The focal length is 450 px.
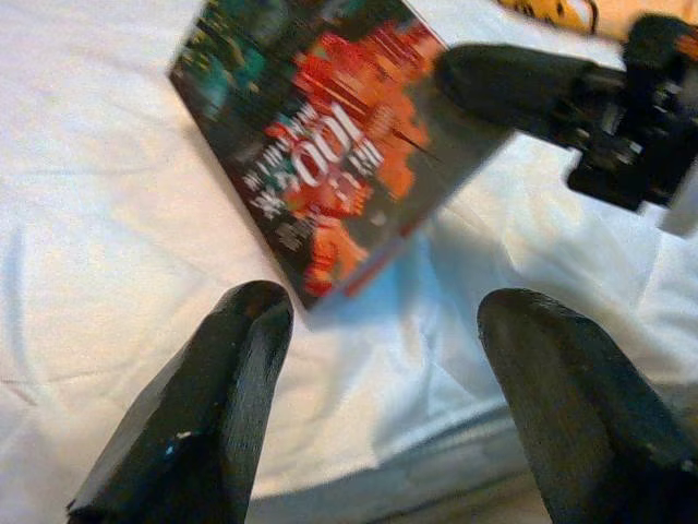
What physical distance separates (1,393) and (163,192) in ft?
0.474

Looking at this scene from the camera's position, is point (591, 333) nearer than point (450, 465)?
Yes

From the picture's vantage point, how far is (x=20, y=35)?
0.408 m

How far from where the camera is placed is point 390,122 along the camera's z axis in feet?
0.733

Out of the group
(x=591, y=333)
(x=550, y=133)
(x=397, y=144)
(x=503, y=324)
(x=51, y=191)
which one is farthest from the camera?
(x=51, y=191)

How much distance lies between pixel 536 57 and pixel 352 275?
0.134 meters

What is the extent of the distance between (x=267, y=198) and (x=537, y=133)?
153mm

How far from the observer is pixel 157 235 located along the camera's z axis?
0.911 feet

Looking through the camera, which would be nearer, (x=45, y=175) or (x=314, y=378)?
(x=314, y=378)

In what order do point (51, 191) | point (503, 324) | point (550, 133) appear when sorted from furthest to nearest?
point (51, 191)
point (550, 133)
point (503, 324)

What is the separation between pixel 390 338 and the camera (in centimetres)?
26.3

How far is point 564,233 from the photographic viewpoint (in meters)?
0.315

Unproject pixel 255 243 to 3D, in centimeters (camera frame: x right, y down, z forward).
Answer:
(-6.3, -1.2, 28.3)

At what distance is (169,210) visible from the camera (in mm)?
291

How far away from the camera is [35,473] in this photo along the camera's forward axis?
0.216 m

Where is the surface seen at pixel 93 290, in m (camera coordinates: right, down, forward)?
(-0.148, 0.015, 0.250)

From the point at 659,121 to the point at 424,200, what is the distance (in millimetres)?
98

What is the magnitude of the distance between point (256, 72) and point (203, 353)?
237 millimetres

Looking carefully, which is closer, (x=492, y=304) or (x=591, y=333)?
(x=591, y=333)

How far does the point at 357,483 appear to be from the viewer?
0.775 ft

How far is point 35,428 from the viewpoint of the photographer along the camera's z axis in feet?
0.719

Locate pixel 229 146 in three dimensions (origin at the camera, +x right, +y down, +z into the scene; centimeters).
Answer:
(-8.0, -7.4, 28.3)

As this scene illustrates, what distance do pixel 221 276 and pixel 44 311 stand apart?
95mm
